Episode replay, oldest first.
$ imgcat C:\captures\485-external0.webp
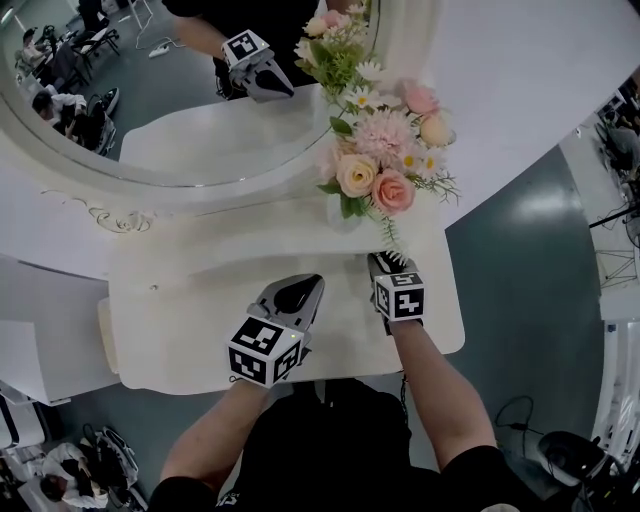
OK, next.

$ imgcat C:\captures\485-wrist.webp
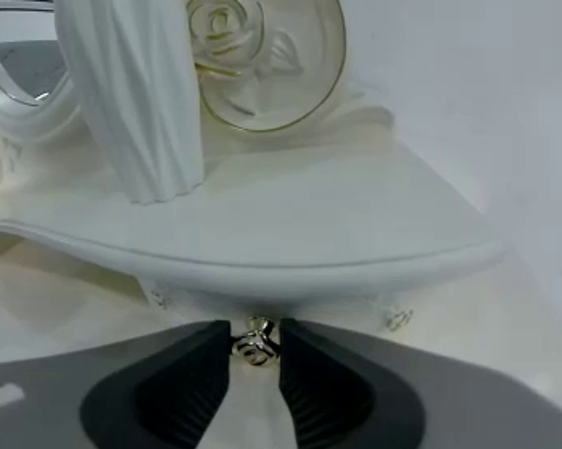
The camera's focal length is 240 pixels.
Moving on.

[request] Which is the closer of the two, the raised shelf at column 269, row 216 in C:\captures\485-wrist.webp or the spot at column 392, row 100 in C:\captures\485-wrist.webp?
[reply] The raised shelf at column 269, row 216 in C:\captures\485-wrist.webp.
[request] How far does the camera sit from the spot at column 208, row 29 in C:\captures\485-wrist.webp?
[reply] About 5.0 inches.
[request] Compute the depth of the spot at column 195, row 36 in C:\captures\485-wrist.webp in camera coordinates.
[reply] About 5.1 inches.
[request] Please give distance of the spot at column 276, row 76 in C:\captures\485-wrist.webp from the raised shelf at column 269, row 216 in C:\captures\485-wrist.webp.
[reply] About 4.5 inches.
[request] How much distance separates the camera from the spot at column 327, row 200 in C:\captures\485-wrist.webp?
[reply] About 4.5 inches.
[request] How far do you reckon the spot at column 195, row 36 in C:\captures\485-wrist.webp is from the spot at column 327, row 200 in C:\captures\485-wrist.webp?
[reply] About 5.5 inches.
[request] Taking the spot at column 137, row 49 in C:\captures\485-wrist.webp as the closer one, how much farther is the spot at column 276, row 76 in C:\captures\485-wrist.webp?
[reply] About 3.0 inches.
